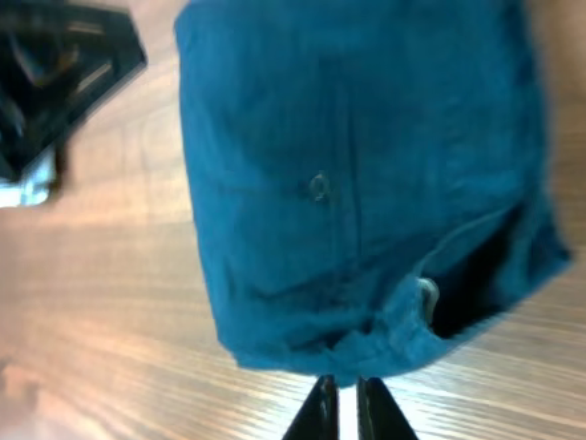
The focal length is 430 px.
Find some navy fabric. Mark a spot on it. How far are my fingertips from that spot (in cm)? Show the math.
Where the fingertips would meet: at (356, 396), depth ≈ 9.5 cm
Navy fabric: at (366, 118), depth ≈ 25.0 cm
Forward = object depth − fingertip depth = 25.0 − 9.5 = 15.5 cm
Right of the fingertips ≈ 0.5 cm
Down from the fingertips ≈ -10.4 cm
Distance = √(forward² + right² + down²) = √(15.5² + 0.5² + (-10.4)²) = 18.7 cm
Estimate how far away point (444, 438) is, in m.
0.271
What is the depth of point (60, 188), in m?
0.538
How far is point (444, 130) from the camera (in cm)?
23.4
